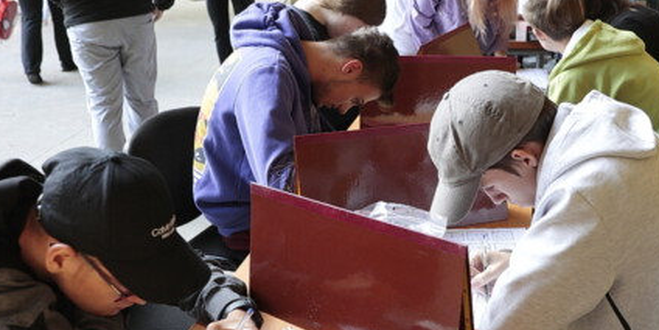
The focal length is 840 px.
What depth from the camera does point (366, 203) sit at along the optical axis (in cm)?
217

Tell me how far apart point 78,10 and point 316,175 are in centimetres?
276

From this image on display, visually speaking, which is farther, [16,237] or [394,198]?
[394,198]

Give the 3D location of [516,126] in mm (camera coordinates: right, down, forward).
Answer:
(348, -71, 1552)

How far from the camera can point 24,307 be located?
1.33 m

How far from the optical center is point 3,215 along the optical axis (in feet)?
4.53

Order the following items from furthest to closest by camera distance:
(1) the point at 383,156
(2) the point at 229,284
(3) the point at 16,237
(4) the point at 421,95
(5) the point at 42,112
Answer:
(5) the point at 42,112, (4) the point at 421,95, (1) the point at 383,156, (2) the point at 229,284, (3) the point at 16,237

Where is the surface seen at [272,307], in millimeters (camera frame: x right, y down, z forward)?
(-117, 295, 1740)

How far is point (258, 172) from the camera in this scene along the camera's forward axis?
7.07 feet

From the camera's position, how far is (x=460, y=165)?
1.62 metres

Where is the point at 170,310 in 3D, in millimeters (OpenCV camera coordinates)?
(-393, 360, 2087)

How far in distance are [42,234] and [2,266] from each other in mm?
101

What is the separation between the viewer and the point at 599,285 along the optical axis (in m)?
1.40

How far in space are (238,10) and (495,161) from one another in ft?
17.4

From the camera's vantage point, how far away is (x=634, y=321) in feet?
4.75

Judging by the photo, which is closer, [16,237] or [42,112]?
[16,237]

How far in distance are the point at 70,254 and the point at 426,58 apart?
163 centimetres

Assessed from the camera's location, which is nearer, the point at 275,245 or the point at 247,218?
the point at 275,245

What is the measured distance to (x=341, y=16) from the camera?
2772 mm

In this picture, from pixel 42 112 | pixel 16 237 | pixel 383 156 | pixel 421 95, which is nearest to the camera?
pixel 16 237

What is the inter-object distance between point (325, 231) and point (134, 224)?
14.7 inches

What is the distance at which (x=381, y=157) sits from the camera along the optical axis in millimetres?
2142

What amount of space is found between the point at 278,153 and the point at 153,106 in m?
2.84
